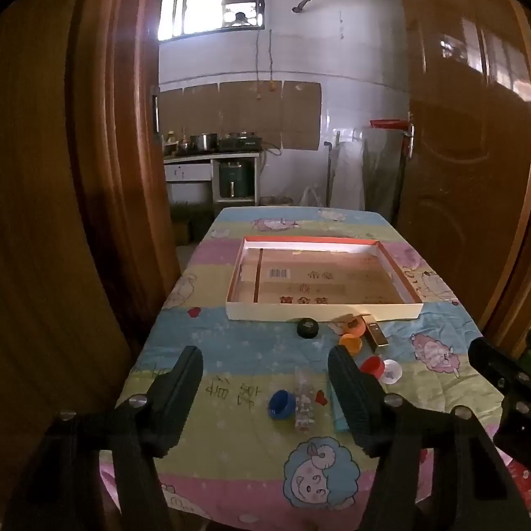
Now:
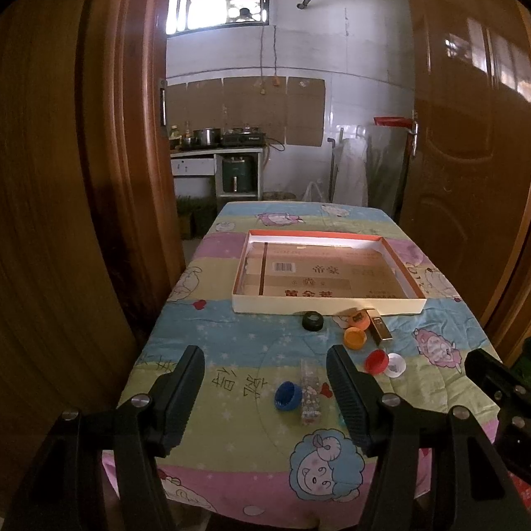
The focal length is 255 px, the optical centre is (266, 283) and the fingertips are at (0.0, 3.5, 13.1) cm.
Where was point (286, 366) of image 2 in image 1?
[280, 374]
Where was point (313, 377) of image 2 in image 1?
[307, 385]
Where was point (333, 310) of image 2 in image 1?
[328, 316]
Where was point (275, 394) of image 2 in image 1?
[269, 402]
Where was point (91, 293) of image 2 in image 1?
[83, 303]
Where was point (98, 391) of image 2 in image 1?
[92, 400]
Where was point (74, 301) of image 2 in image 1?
[66, 311]
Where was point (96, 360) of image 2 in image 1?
[90, 369]
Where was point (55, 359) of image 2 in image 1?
[49, 369]
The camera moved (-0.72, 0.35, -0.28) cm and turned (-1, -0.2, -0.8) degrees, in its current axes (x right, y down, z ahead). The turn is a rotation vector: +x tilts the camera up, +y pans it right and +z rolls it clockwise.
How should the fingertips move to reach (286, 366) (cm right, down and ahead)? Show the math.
Same point in image 1: (280, 374)
Lens distortion: small
Corrected for the turn = (280, 374) rotated by (1, 0.2, 0.8) degrees = (280, 369)
Disparity in x = 280 - 286 = -6 px, too small to triangulate
Depth by eye ~ 28.9 cm
Right of the camera ~ 2.3 cm
Down from the camera ~ 9.8 cm
Offset = (right, down, depth) - fingertips = (2.3, 9.8, 28.9) - (0.0, 3.5, 13.1) = (2.3, 6.3, 15.8) cm
Between the fingers? no
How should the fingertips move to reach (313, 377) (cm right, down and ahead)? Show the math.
Same point in image 1: (307, 385)
Lens distortion: small
Corrected for the turn = (307, 385) rotated by (1, 0.2, 0.8) degrees = (306, 380)
Disparity in x = 306 - 313 = -7 px, too small to triangulate
Depth by eye ~ 26.2 cm
Right of the camera ~ 5.1 cm
Down from the camera ~ 10.3 cm
Offset = (right, down, depth) - fingertips = (5.1, 10.3, 26.2) - (0.0, 3.5, 13.1) = (5.1, 6.8, 13.1) cm
Between the fingers? no
